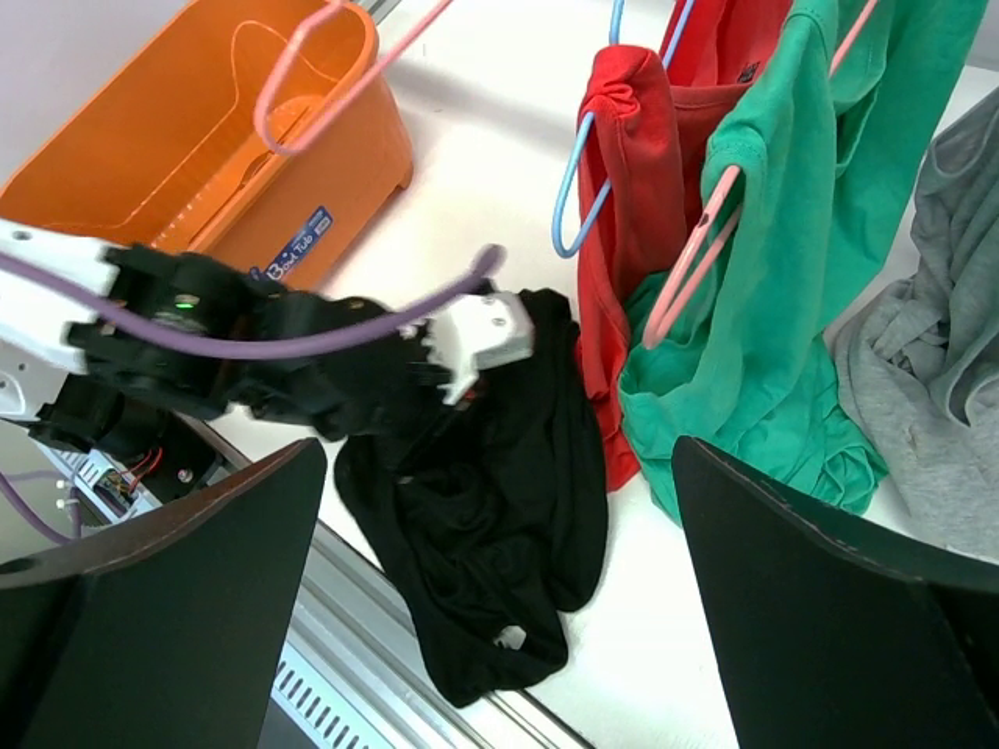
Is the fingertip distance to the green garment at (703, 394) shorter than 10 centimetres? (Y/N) N.
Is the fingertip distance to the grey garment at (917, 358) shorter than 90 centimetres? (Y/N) Y.
